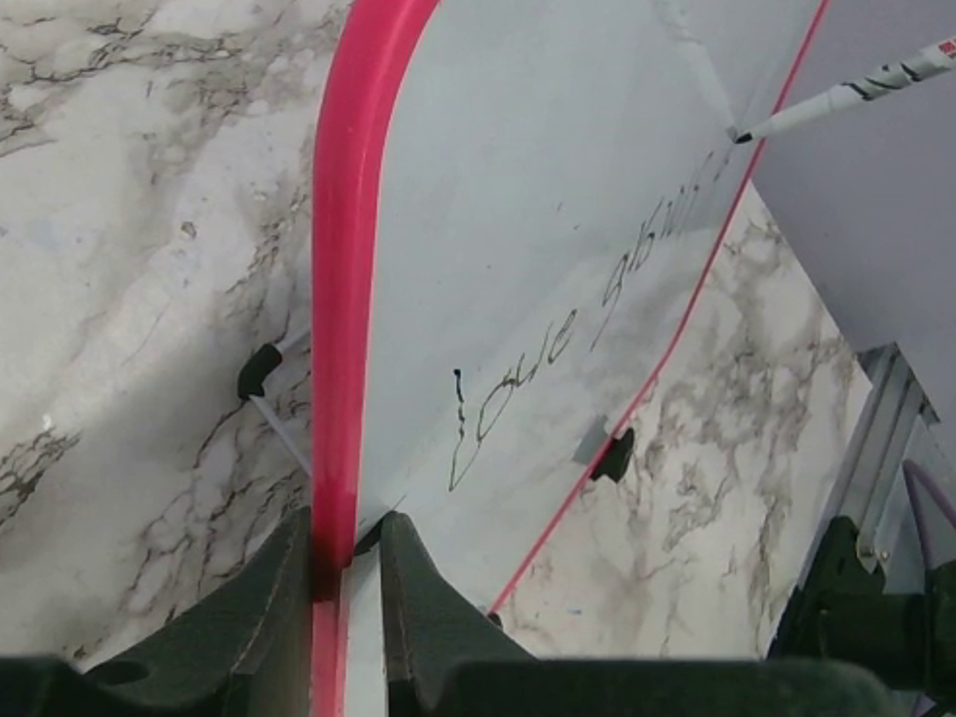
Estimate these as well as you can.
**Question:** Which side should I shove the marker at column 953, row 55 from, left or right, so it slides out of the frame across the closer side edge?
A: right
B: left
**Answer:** B

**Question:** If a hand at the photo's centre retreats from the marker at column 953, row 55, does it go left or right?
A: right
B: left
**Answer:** B

